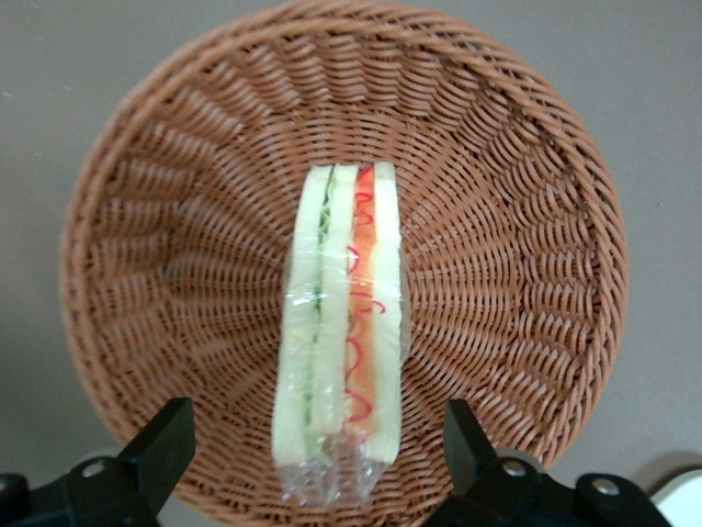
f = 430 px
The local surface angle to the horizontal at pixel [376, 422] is 33°.
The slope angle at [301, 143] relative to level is 7°.
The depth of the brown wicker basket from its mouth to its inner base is 1.8 inches.
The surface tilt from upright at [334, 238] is 45°.
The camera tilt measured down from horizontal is 81°.
